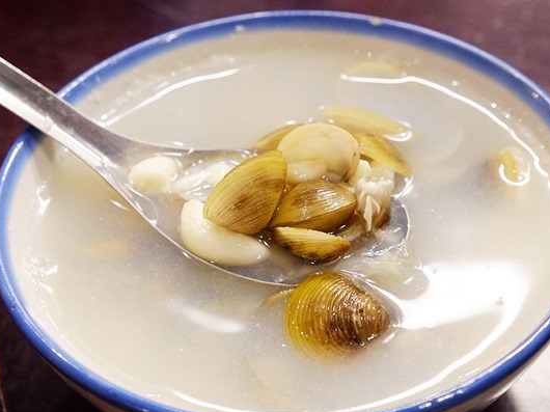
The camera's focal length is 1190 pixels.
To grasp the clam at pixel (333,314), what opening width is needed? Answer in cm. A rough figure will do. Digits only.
2

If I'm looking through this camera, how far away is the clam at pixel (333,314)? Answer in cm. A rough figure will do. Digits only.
25

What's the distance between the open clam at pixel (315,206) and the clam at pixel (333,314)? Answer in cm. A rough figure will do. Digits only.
3

